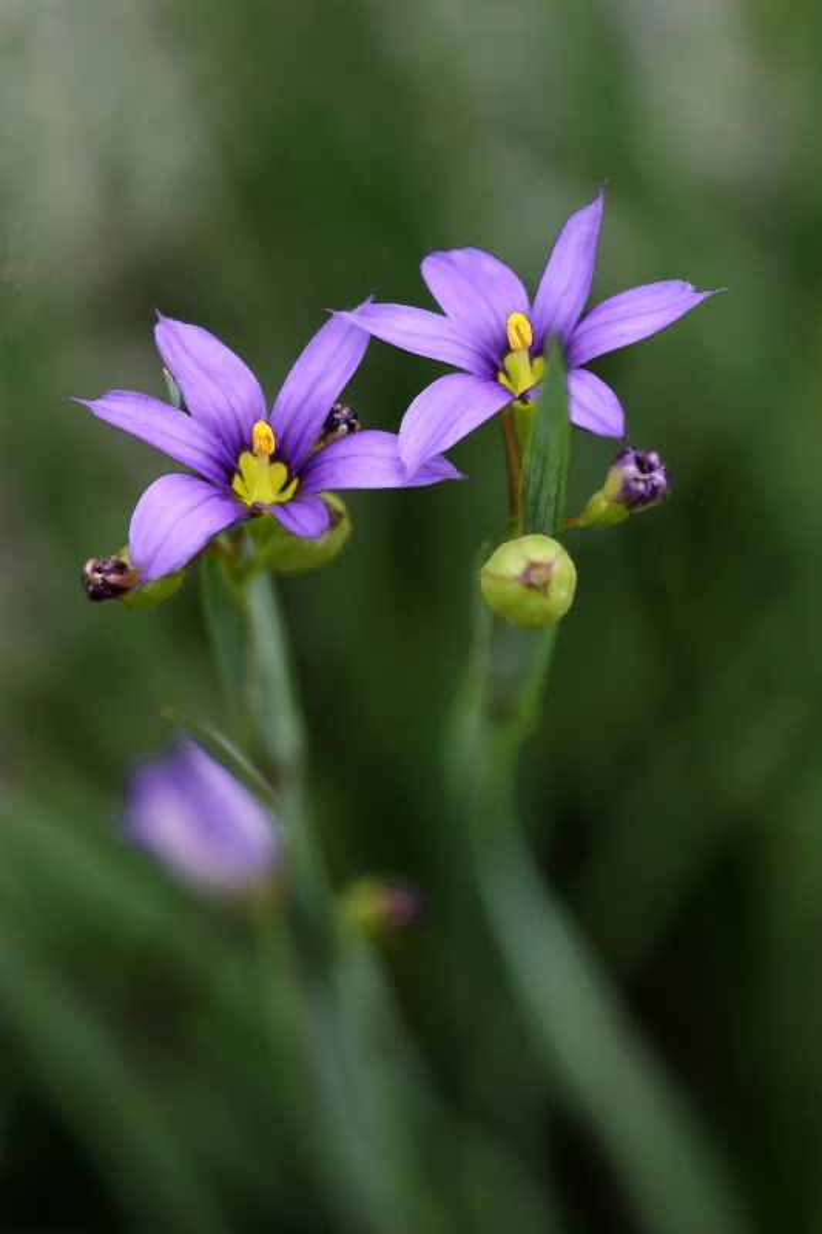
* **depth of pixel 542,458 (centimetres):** 9
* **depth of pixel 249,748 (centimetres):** 11
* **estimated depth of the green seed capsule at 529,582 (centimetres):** 9
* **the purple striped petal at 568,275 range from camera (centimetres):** 10
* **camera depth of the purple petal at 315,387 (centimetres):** 10
